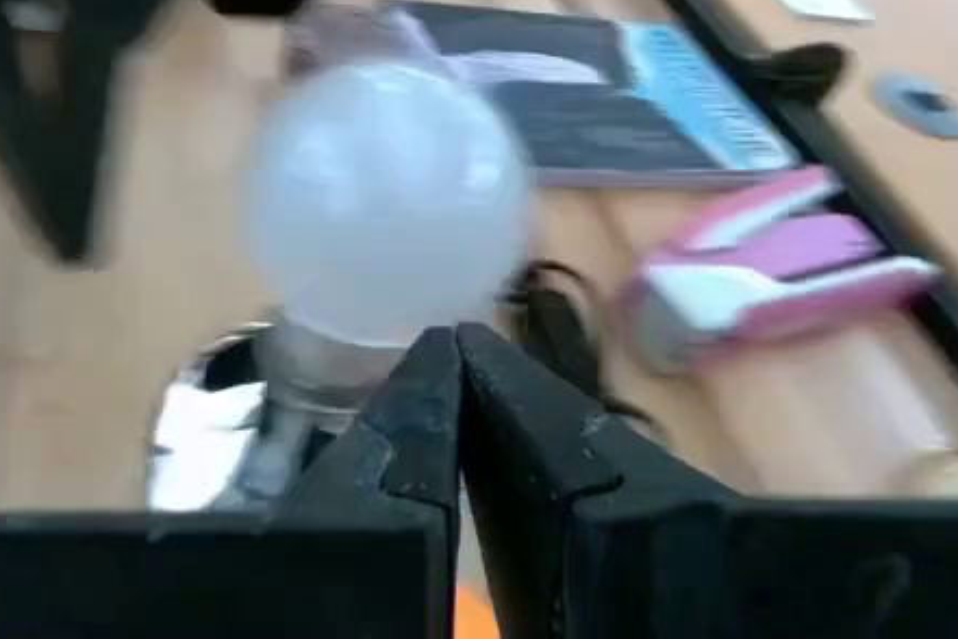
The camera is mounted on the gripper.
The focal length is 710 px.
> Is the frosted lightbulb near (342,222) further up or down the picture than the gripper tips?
The frosted lightbulb near (342,222) is further up in the picture.
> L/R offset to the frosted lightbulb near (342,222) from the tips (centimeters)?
For the frosted lightbulb near (342,222): 1.9 cm to the left.
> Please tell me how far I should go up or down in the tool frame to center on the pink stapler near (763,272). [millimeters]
The up/down move of the end effector in its own frame that lines it up with the pink stapler near (763,272) is 62 mm down.
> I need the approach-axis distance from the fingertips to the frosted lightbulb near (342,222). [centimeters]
Approx. 1.9 cm.
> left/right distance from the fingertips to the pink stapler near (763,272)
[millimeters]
Close to 150 mm to the right.
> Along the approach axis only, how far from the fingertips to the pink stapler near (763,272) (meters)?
I'd say 0.183 m.
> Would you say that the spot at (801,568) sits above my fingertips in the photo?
No.
